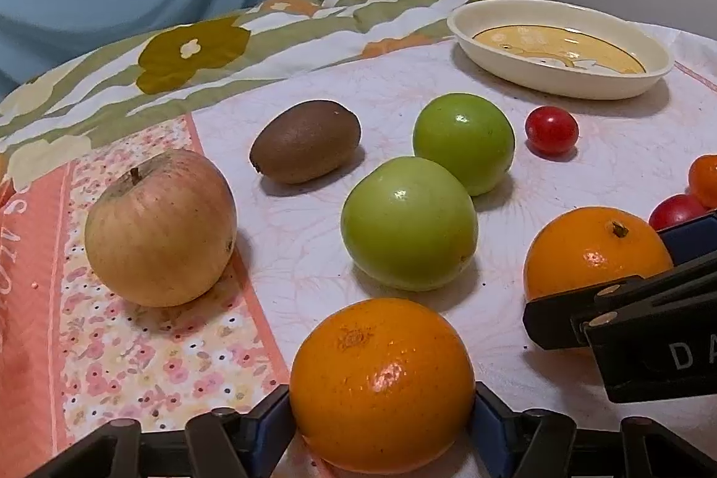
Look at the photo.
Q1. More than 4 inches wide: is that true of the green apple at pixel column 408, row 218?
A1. Nope.

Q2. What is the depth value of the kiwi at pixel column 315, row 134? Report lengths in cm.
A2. 24.1

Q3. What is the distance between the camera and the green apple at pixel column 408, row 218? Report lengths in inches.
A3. 6.7

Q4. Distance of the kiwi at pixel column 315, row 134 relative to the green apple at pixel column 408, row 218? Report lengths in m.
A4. 0.102

